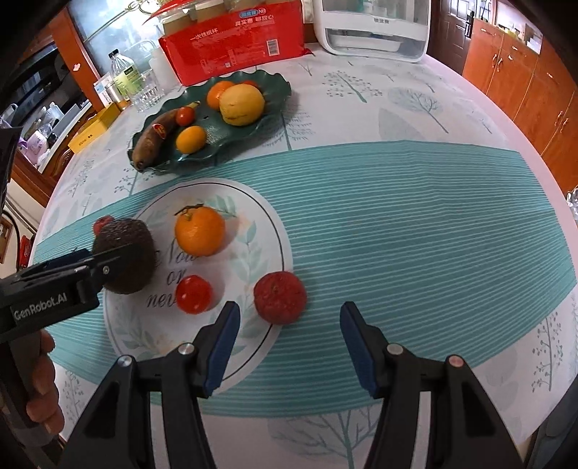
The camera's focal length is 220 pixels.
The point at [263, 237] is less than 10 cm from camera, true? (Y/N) N
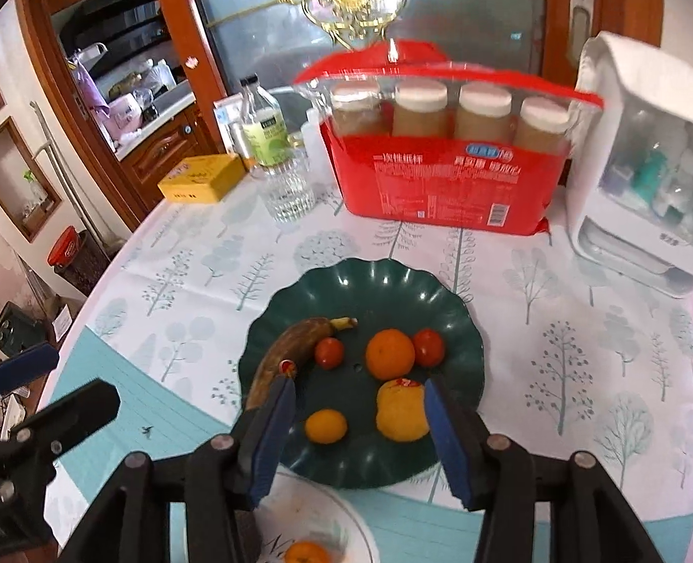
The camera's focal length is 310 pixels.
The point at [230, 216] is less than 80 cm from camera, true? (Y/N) Y
